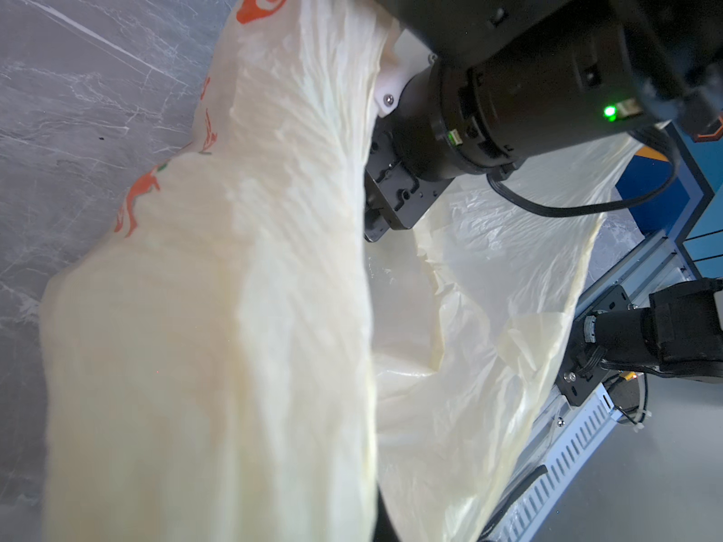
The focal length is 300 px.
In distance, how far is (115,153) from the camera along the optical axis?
24.4 centimetres

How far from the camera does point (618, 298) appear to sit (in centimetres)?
46.7

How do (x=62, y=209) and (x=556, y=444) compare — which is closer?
(x=62, y=209)

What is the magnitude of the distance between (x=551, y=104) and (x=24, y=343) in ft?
1.059

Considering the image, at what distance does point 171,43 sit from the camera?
0.286 metres

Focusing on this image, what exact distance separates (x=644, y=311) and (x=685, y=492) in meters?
0.263

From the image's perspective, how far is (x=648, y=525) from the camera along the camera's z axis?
0.391 metres

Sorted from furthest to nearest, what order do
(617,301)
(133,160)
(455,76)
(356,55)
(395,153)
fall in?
(617,301) > (133,160) > (395,153) > (455,76) > (356,55)

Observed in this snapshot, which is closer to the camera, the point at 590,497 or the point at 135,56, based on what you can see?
the point at 135,56

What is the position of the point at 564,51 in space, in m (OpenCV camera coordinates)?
(0.063, -0.064, 0.097)

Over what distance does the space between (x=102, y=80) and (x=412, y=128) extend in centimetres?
28.7

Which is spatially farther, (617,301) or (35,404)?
(617,301)

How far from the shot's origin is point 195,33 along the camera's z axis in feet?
0.982

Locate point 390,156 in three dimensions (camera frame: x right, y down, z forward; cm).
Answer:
(1.6, -6.0, 17.0)

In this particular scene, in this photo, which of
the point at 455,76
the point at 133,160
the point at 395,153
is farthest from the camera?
the point at 133,160

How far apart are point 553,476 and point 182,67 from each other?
0.556m

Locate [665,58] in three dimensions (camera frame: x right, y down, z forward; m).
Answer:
(0.089, -0.058, 0.093)

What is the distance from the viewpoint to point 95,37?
25.8 centimetres

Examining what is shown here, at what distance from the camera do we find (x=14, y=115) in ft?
0.721

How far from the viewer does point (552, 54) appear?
9.9 centimetres

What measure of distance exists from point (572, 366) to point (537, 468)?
0.420 ft

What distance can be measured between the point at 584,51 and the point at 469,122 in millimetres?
42

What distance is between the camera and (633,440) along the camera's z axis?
1.369ft
